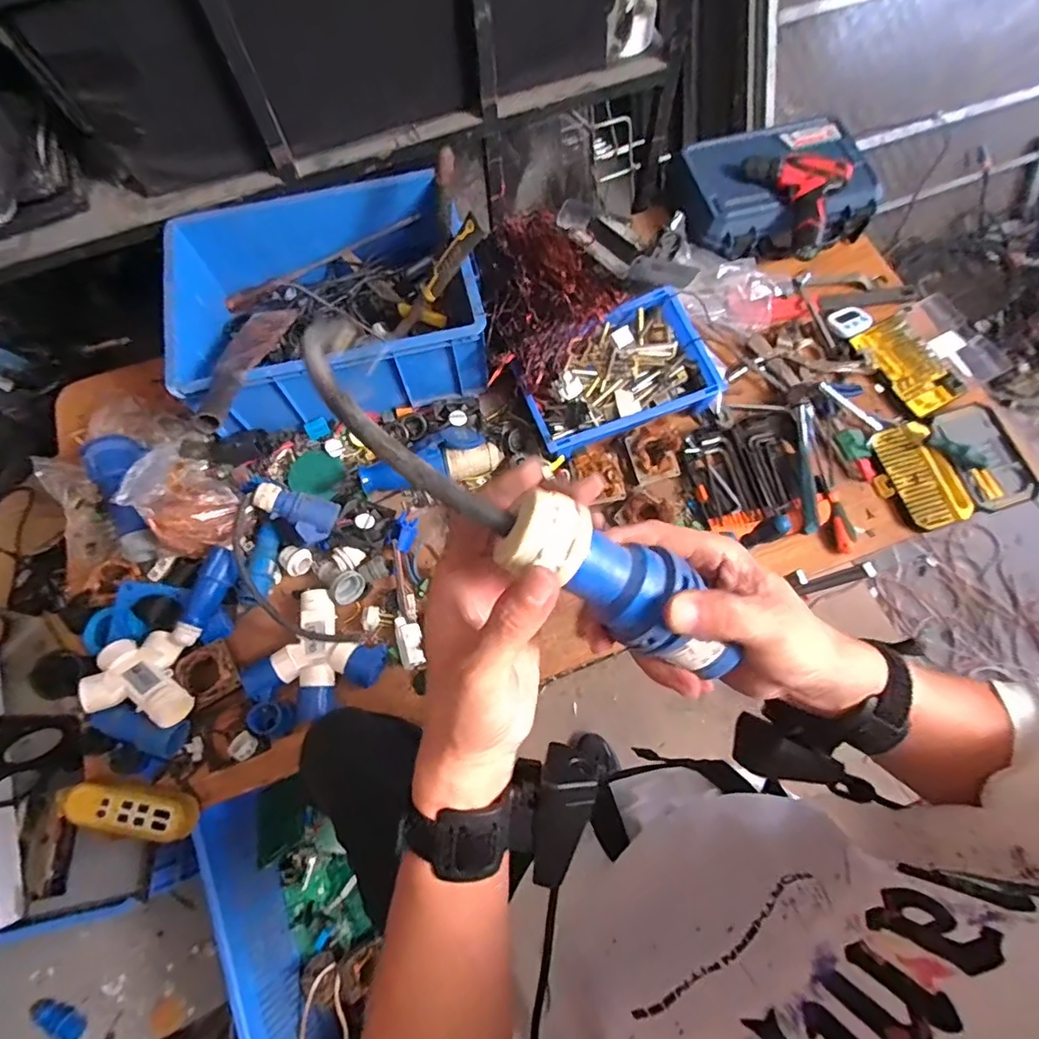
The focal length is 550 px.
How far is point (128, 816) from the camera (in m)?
0.736
